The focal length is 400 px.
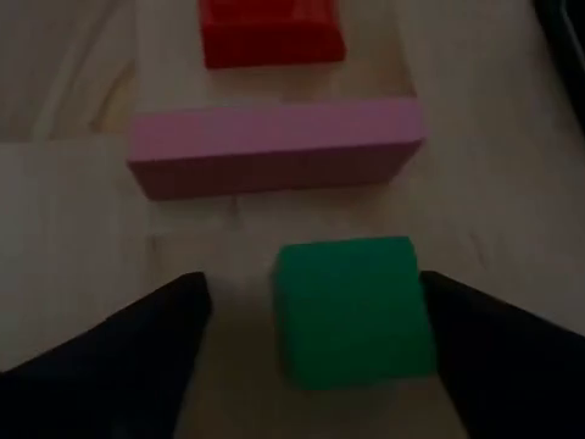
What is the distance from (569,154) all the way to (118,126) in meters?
0.146

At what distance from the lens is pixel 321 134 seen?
0.323ft

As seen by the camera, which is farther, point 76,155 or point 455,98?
point 455,98

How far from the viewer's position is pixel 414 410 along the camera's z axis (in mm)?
106

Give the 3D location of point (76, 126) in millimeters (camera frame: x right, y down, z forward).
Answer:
(-65, -28, 115)

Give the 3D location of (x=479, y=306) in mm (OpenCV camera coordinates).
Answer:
(38, 18, 83)

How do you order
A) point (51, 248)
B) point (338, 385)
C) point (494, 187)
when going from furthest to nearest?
point (494, 187)
point (51, 248)
point (338, 385)

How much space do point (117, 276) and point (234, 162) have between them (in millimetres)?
45

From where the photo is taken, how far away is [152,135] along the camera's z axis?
0.307 feet

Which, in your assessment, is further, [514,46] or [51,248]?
[514,46]

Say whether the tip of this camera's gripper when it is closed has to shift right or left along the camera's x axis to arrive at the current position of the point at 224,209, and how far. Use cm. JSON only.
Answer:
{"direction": "left", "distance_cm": 2.5}

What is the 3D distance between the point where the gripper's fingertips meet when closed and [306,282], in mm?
26

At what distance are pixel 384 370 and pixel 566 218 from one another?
88mm

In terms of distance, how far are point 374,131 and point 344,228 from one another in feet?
0.100

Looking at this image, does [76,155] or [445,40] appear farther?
[445,40]

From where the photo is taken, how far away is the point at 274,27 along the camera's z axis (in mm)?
118

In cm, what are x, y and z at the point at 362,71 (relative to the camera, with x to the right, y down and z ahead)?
(2.3, -4.9, 13.3)

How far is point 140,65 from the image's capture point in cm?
12.3

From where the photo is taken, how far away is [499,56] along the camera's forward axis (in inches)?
5.60

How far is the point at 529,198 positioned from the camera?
0.128 metres

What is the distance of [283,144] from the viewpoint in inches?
3.81

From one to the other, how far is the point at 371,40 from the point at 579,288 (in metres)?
0.103

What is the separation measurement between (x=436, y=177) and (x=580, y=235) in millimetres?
49

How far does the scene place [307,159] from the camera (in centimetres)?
10.2

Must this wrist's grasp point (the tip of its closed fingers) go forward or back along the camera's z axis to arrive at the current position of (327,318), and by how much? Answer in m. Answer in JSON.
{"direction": "back", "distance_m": 0.027}

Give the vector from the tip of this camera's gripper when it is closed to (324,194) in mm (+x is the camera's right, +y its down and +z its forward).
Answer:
(5, -28, 10)

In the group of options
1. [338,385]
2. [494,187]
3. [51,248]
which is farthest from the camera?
[494,187]
